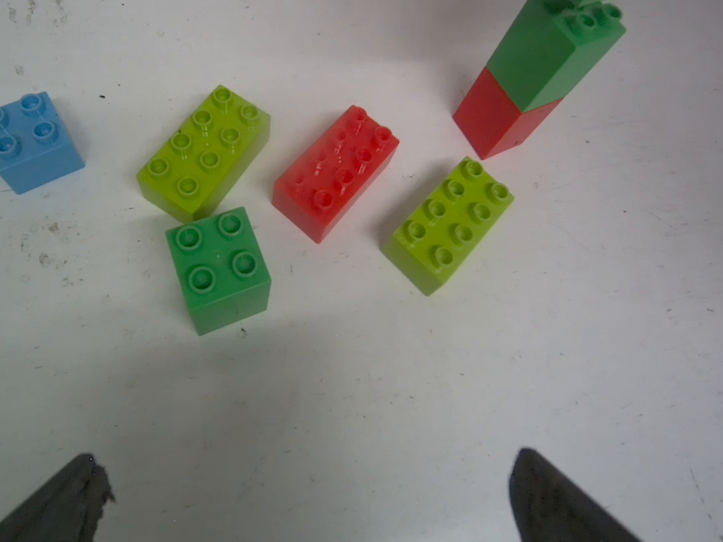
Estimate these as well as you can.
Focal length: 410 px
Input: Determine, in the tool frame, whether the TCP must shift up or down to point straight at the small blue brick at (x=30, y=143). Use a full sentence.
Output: To aim directly at the small blue brick at (x=30, y=143), the end effector must shift, in its own frame, up.
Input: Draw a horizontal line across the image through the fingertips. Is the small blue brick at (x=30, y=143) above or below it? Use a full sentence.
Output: The small blue brick at (x=30, y=143) appears above the fingertips in the image.
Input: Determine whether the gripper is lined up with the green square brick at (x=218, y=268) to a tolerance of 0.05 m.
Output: yes
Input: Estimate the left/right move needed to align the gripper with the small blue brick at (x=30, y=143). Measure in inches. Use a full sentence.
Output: I need to move sideways to line up with the small blue brick at (x=30, y=143), and the move is 4.8 in to the left.
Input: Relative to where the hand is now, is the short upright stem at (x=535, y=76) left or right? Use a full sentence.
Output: From the hand's current position, the short upright stem at (x=535, y=76) is to the right.
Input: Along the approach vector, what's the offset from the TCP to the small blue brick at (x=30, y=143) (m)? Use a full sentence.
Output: The axial distance from the jaws to the small blue brick at (x=30, y=143) is 0.118 m.
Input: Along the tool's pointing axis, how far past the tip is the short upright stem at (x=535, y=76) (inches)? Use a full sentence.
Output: The approach-axis offset between the TCP and the short upright stem at (x=535, y=76) is 5.5 in.
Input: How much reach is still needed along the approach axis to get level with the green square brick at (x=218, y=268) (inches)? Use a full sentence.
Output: For the fingertips to be even with the green square brick at (x=218, y=268), the arm must advance 2.7 in.
